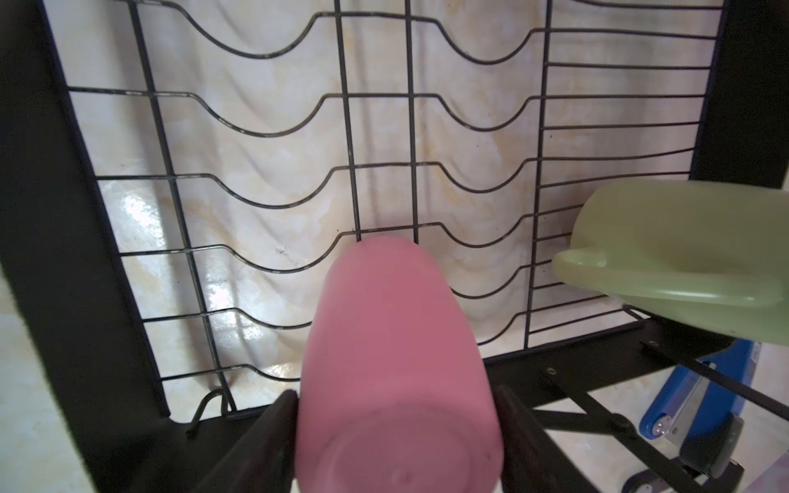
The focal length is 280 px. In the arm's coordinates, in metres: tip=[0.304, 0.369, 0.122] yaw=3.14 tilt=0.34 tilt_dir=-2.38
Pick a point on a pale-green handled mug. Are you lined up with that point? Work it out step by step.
Pale-green handled mug: at (680, 247)
Where the gripper would land: (389, 405)
Offset right in the image ≈ 0.166 m
Offset up in the image ≈ 0.036 m
Image right, in the arm's axes = (cos(yaw), sin(yaw)) = (cos(3.14), sin(3.14)) = (-1.000, 0.002)
Image up, in the arm's axes = (-sin(yaw), cos(yaw)) = (-0.002, -1.000)
Move = offset right × image right + offset up × image up = 0.166 × (-1.000, 0.002) + 0.036 × (-0.002, -1.000) = (-0.166, -0.036) m
Target = tip + move = (0.304, 0.369) + (-0.166, -0.036) = (0.138, 0.333) m
Distance to move = √((-0.166)² + (-0.036)²) = 0.170 m
Lined up (within 0.02 m)? 0.170 ≥ 0.02, so no
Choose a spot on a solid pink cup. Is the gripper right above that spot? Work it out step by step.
Solid pink cup: at (398, 423)
Where the gripper would land: (389, 405)
Offset right in the image ≈ -0.004 m
Offset up in the image ≈ 0.015 m (as if seen from straight overhead; perspective puts the point's pixel below the landing spot)
Image right, in the arm's axes = (cos(yaw), sin(yaw)) = (cos(3.14), sin(3.14)) = (-1.000, 0.002)
Image up, in the arm's axes = (-sin(yaw), cos(yaw)) = (-0.002, -1.000)
Move = offset right × image right + offset up × image up = -0.004 × (-1.000, 0.002) + 0.015 × (-0.002, -1.000) = (0.004, -0.015) m
Target = tip + move = (0.304, 0.369) + (0.004, -0.015) = (0.308, 0.354) m
Distance to move = √(0.004² + (-0.015)²) = 0.016 m
Lined up (within 0.02 m)? 0.016 < 0.02, so yes
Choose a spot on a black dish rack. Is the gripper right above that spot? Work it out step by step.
Black dish rack: at (144, 452)
Where the gripper would land: (389, 405)
Offset right in the image ≈ -0.117 m
Offset up in the image ≈ -0.062 m
Image right, in the arm's axes = (cos(yaw), sin(yaw)) = (cos(3.14), sin(3.14)) = (-1.000, 0.002)
Image up, in the arm's axes = (-sin(yaw), cos(yaw)) = (-0.002, -1.000)
Move = offset right × image right + offset up × image up = -0.117 × (-1.000, 0.002) + (-0.062) × (-0.002, -1.000) = (0.117, 0.062) m
Target = tip + move = (0.304, 0.369) + (0.117, 0.062) = (0.421, 0.431) m
Distance to move = √(0.117² + 0.062²) = 0.132 m
Lined up (within 0.02 m)? 0.132 ≥ 0.02, so no
